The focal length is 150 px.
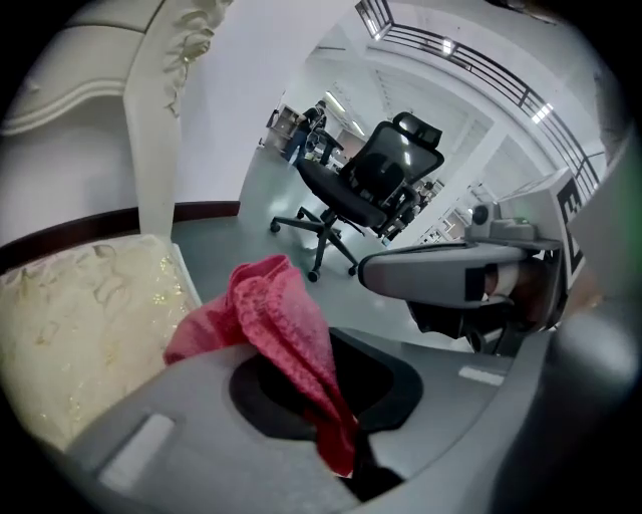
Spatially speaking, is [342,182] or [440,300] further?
[342,182]

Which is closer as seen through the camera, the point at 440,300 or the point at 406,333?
the point at 440,300

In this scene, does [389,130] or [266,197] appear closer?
[389,130]

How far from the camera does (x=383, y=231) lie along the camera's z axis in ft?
2.689

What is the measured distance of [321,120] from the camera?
113.11 inches

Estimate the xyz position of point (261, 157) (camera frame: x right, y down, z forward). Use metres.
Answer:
(-0.958, -1.587, 2.149)

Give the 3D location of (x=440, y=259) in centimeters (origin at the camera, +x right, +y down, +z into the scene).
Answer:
(6.7, 0.3, 7.1)

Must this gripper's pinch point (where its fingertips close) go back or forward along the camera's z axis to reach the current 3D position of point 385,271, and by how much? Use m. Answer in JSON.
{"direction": "back", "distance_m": 0.020}

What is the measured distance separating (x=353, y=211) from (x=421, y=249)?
0.590 meters

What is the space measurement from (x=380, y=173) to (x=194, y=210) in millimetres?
1132

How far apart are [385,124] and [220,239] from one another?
1.332 metres

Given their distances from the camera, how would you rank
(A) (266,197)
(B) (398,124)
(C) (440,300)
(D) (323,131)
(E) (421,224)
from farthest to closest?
(E) (421,224), (A) (266,197), (B) (398,124), (D) (323,131), (C) (440,300)

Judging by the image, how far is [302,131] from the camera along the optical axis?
9.322ft

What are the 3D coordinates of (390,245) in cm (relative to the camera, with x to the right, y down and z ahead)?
(111.3, -12.7, 223.5)

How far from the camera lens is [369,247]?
5.745 ft

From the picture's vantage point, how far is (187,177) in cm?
47.9

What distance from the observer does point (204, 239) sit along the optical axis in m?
0.610

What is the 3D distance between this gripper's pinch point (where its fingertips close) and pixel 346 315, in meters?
0.745

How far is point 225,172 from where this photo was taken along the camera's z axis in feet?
1.991

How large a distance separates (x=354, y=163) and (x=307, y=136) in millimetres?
2789

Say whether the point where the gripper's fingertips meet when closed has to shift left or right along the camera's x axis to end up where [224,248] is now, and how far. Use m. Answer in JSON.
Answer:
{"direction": "left", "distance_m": 0.460}

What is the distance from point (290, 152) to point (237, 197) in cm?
302.0

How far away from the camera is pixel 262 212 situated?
3.367ft

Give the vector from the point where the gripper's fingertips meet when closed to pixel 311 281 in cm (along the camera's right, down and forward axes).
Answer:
(-5.3, 10.1, 71.0)

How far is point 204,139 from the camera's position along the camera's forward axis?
42.0 cm

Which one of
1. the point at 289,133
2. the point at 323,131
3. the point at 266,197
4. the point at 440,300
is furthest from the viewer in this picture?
the point at 289,133

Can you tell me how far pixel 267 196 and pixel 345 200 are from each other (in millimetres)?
861
